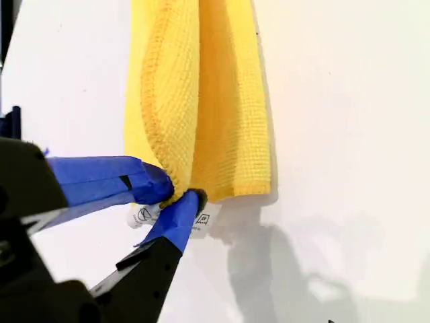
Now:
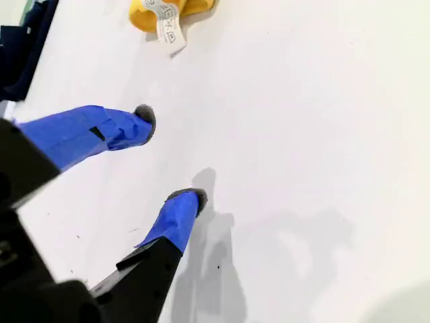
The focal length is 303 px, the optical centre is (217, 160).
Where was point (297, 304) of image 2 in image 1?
out of view
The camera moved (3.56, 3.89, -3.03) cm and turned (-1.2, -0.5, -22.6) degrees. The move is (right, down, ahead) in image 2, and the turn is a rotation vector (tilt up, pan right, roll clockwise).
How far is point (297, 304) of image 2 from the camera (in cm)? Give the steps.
Match in image 1: out of view, so can't triangulate
Depth ≈ 13.4 cm
